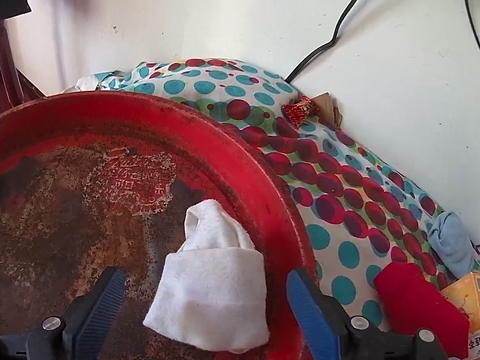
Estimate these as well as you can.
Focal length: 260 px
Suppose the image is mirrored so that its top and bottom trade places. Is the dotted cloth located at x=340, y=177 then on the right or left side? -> right
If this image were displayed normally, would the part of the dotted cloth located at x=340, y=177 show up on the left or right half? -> right
